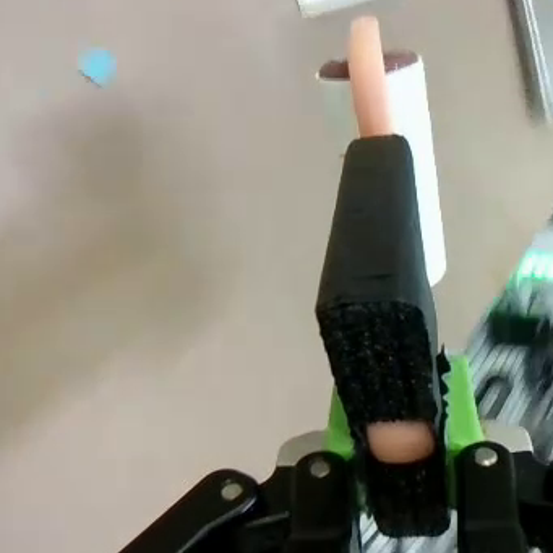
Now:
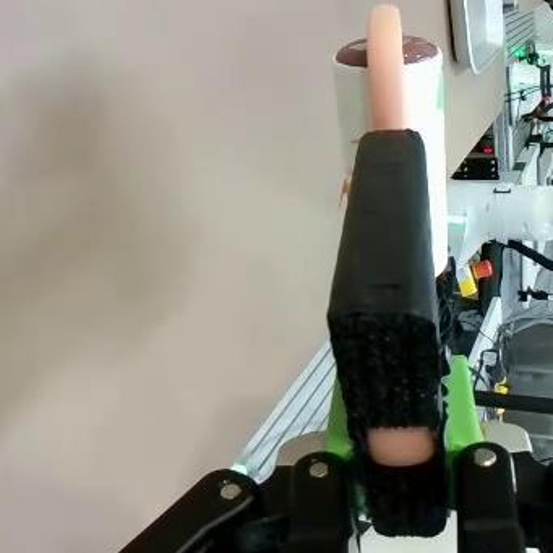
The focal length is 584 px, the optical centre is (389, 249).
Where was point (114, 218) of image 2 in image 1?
[156, 369]
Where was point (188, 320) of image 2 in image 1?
[242, 443]
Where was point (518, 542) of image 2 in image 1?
on the gripper
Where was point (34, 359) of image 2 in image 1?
[92, 499]
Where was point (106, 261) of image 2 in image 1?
[152, 409]
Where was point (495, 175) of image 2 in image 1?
out of view
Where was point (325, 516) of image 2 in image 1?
on the gripper
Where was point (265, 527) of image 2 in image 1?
on the gripper
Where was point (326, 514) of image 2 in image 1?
on the gripper
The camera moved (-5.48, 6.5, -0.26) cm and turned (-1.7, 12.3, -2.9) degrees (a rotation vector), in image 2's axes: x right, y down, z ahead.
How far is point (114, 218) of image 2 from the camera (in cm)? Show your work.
In image 1: (156, 369)
Lens distortion: too large to triangulate
Depth ≈ 26.9 cm
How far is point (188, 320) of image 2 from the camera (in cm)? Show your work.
In image 1: (242, 443)
Lens distortion: too large to triangulate
Depth ≈ 32.8 cm
